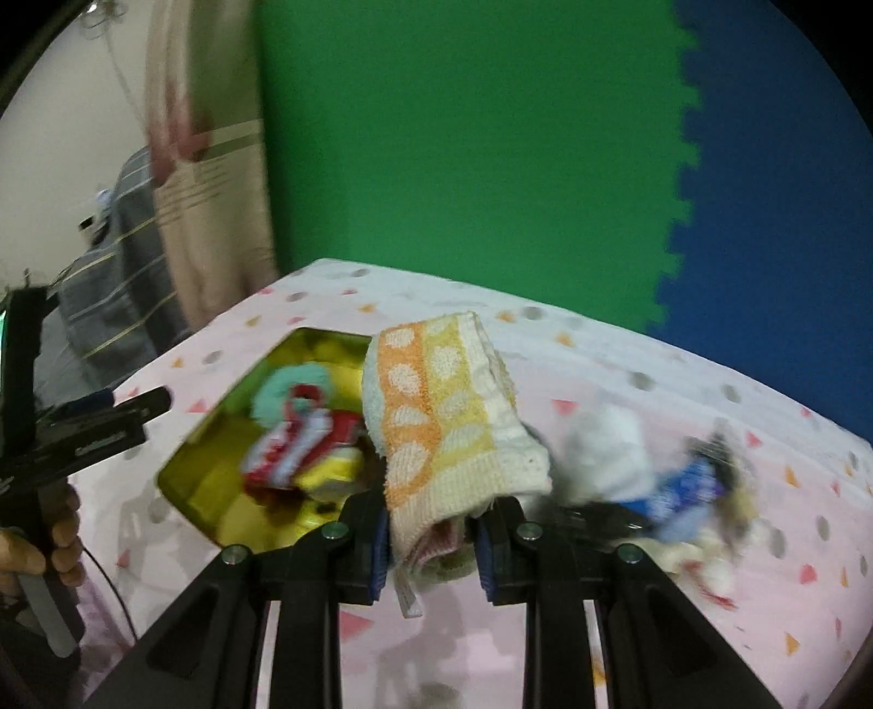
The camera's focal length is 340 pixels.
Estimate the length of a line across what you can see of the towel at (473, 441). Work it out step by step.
Real size: about 4.8 cm
Edges: (387, 460), (527, 430)
Size in pixels = sqrt((527 - 387)^2 + (460 - 430)^2) = 143 px
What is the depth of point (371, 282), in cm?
54.1
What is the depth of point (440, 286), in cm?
51.0
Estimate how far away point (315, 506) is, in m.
0.217
